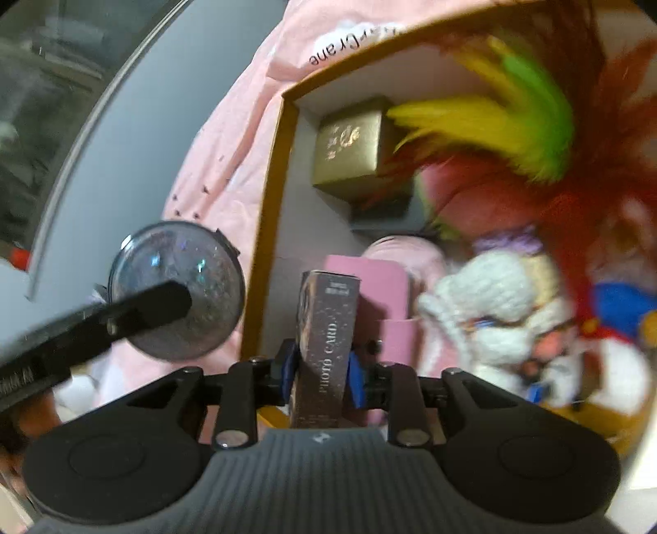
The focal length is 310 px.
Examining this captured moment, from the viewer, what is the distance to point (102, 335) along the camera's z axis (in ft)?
0.314

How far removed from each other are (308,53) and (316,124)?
0.252 meters

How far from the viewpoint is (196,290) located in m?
0.128

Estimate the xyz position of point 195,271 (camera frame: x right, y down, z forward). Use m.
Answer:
(-0.058, -0.003, 0.127)

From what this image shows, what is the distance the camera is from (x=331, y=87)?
0.167 m

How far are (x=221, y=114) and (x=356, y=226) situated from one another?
48.0 cm

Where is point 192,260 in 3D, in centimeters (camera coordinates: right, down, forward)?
(-5.9, -0.8, 12.7)

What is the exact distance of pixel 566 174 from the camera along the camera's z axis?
9.0 cm

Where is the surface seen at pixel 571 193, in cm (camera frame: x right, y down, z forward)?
(9.9, -3.4, 9.1)

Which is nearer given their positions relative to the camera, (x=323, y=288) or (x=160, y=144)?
(x=323, y=288)

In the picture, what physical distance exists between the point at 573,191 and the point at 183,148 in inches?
57.45

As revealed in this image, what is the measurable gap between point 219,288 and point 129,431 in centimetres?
8.8

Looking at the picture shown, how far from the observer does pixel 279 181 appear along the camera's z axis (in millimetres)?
191

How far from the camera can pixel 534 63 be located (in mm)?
80

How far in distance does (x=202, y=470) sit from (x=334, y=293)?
0.306 feet

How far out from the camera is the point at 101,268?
104.3 centimetres

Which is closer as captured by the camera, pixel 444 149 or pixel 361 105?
pixel 444 149

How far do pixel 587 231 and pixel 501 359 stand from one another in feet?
0.217

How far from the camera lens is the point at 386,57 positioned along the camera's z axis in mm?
130

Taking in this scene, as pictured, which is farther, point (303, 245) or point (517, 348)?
point (303, 245)

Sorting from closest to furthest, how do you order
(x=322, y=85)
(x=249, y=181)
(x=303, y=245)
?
(x=322, y=85) → (x=303, y=245) → (x=249, y=181)

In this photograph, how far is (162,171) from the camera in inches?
45.90

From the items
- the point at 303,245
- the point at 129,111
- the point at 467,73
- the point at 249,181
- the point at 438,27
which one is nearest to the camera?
the point at 438,27
